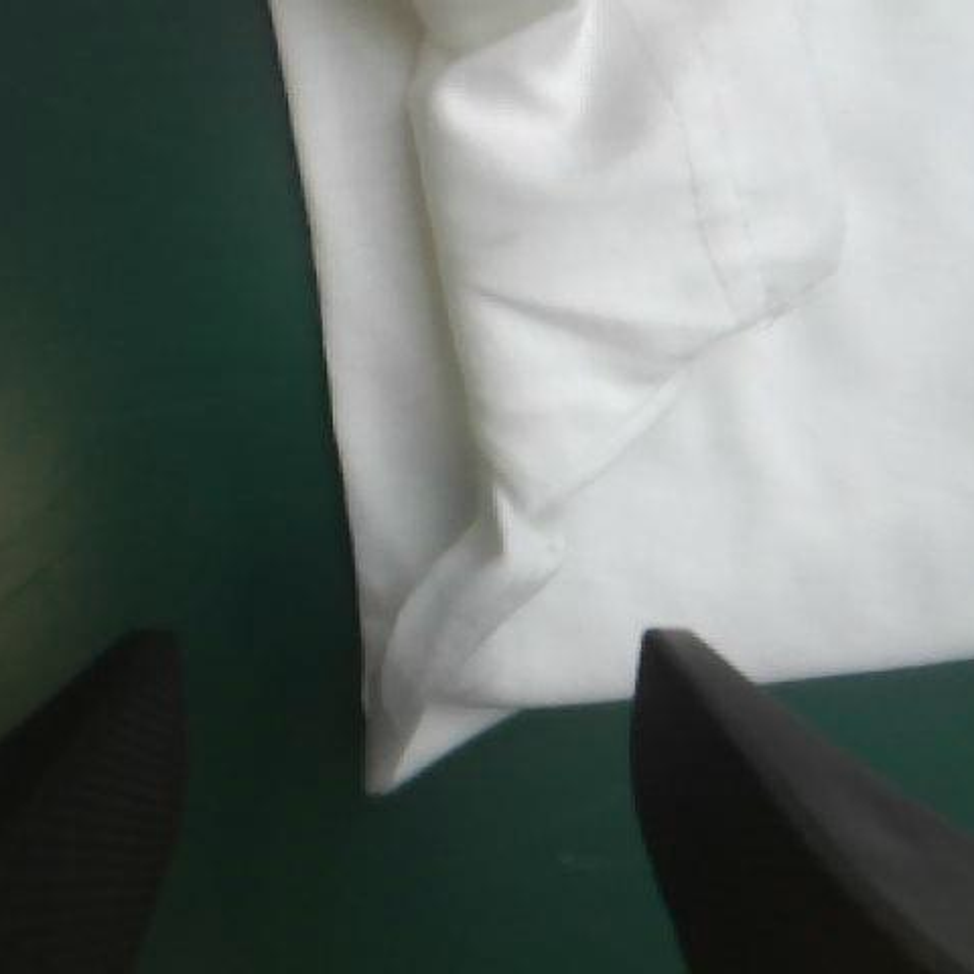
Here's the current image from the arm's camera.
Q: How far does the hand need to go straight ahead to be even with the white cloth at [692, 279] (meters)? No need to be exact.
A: 0.04m.
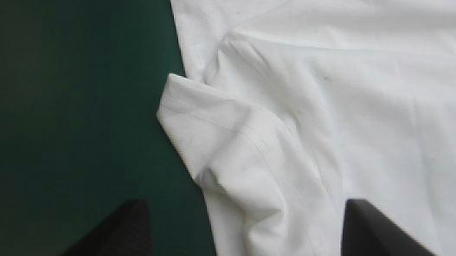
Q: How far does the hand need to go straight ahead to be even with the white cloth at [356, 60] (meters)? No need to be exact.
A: 0.20m.
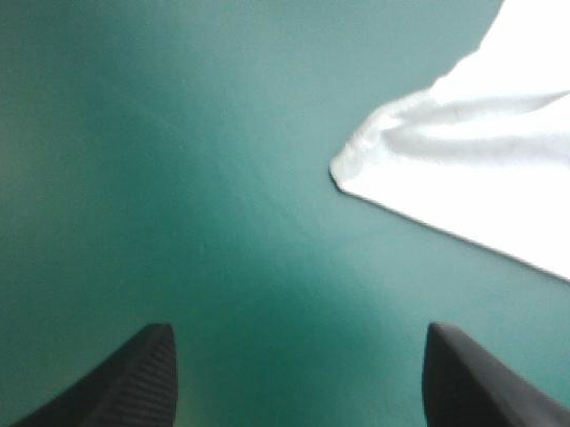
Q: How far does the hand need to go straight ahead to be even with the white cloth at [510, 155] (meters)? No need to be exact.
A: 0.13m.
